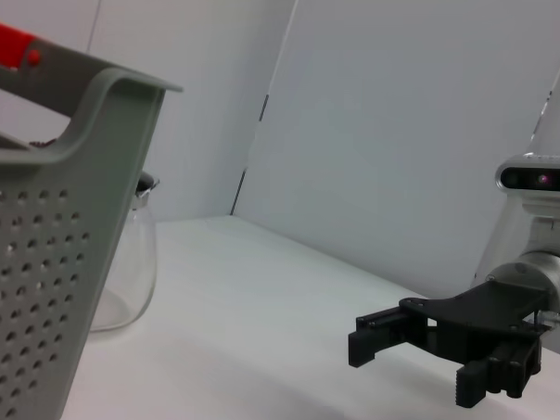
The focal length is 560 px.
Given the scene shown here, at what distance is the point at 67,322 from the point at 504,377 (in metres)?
0.222

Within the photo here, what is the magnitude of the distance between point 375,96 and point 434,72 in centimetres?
8.9

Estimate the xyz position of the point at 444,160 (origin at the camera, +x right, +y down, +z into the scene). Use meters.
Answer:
(0.238, -0.071, 0.821)

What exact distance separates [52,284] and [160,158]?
19.34 inches

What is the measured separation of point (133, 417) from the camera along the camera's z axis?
343mm

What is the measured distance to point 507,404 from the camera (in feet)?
1.755

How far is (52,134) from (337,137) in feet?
1.450

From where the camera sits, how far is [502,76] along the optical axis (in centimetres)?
78.7

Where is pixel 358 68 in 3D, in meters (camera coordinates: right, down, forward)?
(0.118, -0.214, 0.857)

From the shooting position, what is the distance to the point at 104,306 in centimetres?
43.5

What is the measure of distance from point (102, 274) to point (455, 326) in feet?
0.672

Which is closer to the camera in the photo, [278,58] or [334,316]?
[334,316]

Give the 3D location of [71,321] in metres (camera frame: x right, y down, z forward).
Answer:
(-0.099, 0.053, 0.269)

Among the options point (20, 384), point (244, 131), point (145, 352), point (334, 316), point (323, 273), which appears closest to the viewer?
point (20, 384)

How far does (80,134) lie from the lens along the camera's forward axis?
0.710 ft

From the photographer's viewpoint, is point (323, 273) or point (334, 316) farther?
point (323, 273)

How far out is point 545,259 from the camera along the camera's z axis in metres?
0.402

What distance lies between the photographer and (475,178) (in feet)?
2.652

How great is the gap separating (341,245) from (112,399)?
1.873 ft

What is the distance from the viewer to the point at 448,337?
13.53 inches

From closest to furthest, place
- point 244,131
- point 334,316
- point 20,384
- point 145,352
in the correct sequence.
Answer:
point 20,384 < point 145,352 < point 334,316 < point 244,131

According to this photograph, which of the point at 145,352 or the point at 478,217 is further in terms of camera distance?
the point at 478,217

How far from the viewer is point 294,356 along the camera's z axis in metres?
0.494
